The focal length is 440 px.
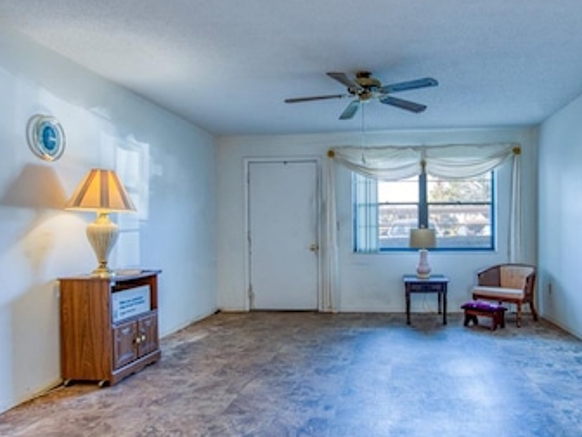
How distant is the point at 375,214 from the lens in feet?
19.2

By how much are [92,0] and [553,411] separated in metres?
3.64

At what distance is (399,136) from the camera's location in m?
5.68

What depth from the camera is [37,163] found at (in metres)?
3.38

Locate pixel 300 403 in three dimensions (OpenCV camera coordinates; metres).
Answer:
(0.09, 1.21, 2.85)

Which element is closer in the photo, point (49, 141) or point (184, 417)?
point (184, 417)

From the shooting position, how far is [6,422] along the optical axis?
290 cm

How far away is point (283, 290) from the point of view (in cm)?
613

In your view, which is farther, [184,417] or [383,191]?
[383,191]

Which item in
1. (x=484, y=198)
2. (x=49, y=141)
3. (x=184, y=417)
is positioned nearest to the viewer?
(x=184, y=417)

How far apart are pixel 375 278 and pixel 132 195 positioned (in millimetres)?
3107

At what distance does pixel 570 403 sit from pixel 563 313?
2189 millimetres

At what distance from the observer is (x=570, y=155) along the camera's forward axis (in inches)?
165

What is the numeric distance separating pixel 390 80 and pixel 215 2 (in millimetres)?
1689

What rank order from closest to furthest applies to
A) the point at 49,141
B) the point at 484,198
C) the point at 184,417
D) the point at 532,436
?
the point at 532,436 < the point at 184,417 < the point at 49,141 < the point at 484,198

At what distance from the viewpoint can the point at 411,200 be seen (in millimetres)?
5760

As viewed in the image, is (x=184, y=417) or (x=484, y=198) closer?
(x=184, y=417)

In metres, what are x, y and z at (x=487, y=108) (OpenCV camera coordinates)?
(2.16, -1.19, 4.49)

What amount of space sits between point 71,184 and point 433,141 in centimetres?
410

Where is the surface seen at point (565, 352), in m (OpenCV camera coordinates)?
(2.46, 1.20, 3.51)

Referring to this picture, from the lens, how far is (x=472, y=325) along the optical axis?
4.71 m

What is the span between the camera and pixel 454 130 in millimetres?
5491

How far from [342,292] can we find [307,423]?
341cm
